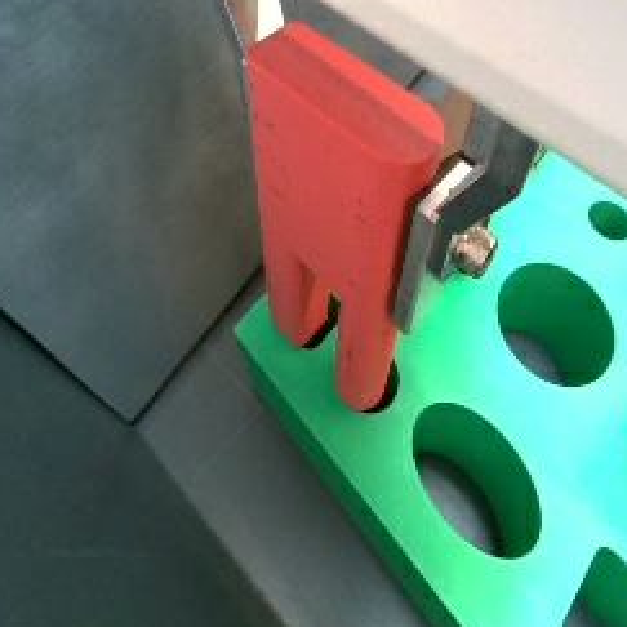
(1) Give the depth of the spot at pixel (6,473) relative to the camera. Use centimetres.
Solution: 13.0 cm, roughly.
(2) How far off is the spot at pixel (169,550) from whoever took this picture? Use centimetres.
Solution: The spot at pixel (169,550) sits about 17.0 cm away.
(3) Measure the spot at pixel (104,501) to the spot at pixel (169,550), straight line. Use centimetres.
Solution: ~3.1 cm
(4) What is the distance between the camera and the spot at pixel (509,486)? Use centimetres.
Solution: 18.1 cm.
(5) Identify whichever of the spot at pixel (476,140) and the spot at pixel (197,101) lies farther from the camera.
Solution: That would be the spot at pixel (197,101).
